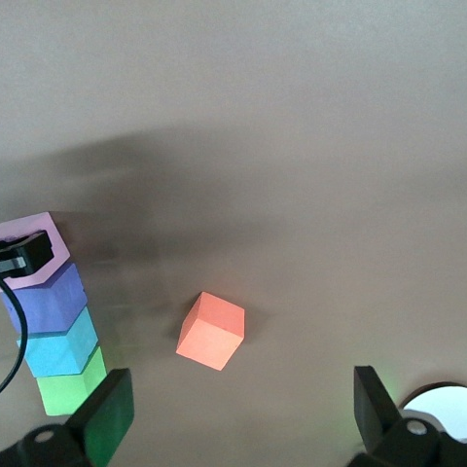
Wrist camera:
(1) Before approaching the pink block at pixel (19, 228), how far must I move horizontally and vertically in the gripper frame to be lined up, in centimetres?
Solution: left: 25.5 cm; up: 3.9 cm
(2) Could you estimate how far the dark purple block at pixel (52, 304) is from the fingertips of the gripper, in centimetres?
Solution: about 33.7 cm
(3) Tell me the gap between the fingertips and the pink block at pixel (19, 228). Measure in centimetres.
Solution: about 35.5 cm
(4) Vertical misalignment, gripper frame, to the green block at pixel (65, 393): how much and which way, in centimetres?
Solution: down: 17.3 cm
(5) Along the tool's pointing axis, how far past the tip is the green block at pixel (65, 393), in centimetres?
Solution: about 28.8 cm
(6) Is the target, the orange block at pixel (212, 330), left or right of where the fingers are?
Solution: left
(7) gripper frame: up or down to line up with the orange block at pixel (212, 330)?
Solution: down
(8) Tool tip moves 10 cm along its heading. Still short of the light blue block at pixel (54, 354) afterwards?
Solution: yes
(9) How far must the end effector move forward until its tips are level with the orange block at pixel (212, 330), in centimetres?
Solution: about 26.8 cm
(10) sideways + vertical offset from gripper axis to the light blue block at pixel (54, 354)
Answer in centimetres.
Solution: left: 23.9 cm; down: 11.2 cm
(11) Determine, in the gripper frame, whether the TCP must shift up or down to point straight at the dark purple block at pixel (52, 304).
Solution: down
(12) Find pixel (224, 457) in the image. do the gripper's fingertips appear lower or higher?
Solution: higher
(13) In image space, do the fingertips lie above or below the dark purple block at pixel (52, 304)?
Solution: below
